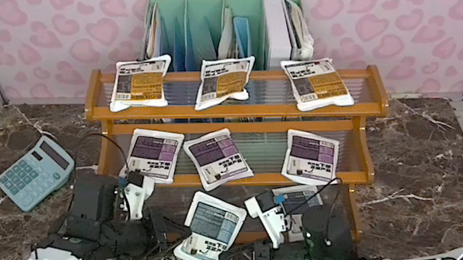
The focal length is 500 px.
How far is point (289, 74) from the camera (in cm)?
84.8
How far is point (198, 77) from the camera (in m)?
0.844
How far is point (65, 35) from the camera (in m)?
1.135
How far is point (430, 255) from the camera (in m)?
0.965
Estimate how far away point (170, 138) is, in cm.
95.0
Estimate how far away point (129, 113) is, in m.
0.814
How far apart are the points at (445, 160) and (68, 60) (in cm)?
90.3
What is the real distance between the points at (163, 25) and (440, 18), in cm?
61.8
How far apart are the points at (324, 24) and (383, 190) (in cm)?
38.9
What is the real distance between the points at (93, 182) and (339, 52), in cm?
71.9
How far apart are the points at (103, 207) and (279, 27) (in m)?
0.519
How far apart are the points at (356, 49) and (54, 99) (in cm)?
76.2
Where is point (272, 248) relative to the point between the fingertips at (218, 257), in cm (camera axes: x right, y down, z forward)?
8.5, -2.7, -5.7
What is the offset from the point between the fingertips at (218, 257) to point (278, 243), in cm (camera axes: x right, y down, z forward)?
9.6, -3.4, -4.8
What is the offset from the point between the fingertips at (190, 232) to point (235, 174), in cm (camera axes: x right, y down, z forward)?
8.1, -9.9, 1.9
